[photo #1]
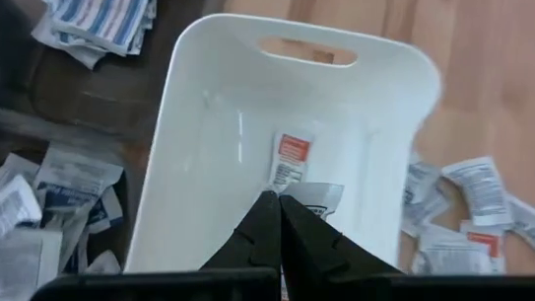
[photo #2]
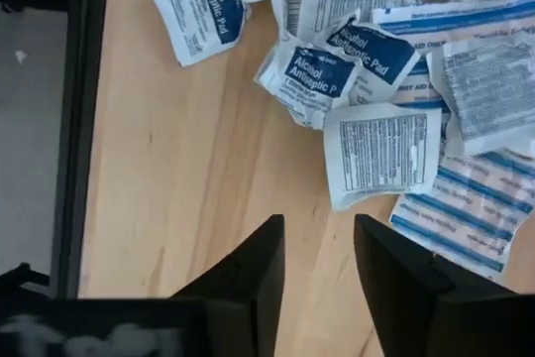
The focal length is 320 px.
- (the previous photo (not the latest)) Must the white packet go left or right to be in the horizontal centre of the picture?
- left
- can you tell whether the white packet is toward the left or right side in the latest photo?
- right
